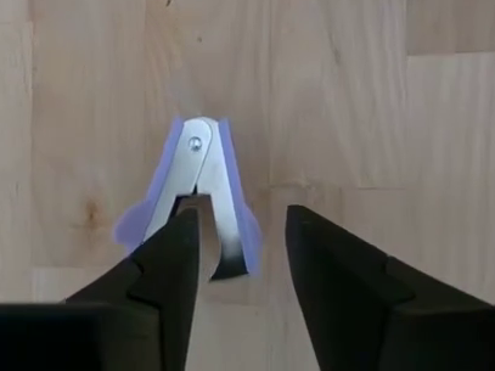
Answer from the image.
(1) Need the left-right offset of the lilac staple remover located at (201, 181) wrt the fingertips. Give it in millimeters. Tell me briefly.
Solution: Around 11 millimeters to the left.
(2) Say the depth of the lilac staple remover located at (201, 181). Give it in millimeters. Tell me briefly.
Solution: Depth: 136 millimeters.
